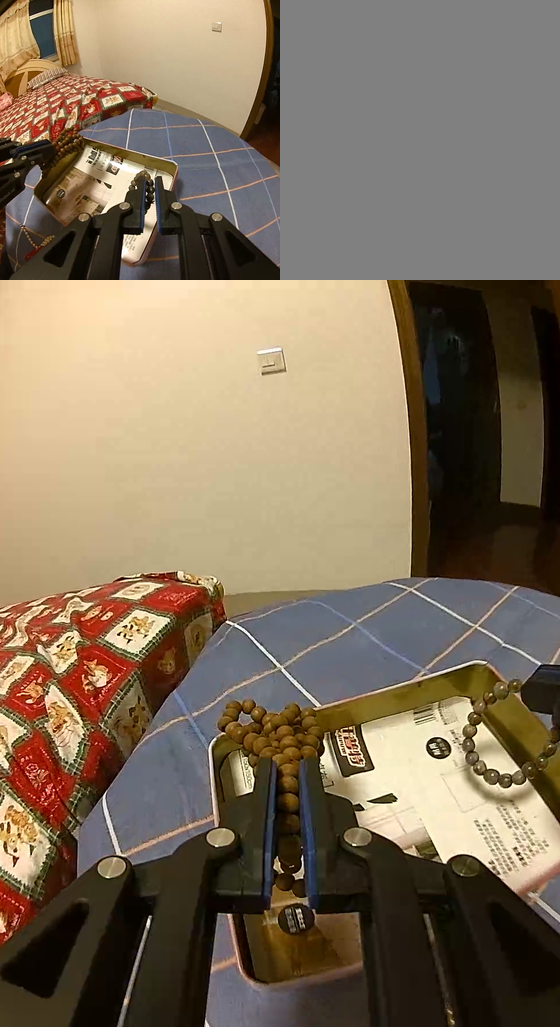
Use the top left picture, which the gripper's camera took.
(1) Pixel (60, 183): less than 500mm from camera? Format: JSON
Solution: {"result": true}
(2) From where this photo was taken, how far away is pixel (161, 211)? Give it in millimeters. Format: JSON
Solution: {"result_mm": 74}
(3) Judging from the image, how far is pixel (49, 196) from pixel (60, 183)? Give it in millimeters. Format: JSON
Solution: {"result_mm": 37}
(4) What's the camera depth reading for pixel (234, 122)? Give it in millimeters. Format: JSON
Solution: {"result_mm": 1028}
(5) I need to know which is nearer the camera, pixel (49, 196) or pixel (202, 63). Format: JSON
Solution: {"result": "pixel (49, 196)"}
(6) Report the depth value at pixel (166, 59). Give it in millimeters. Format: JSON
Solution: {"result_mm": 1225}
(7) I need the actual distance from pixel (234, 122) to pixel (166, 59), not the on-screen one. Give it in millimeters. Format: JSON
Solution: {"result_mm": 964}
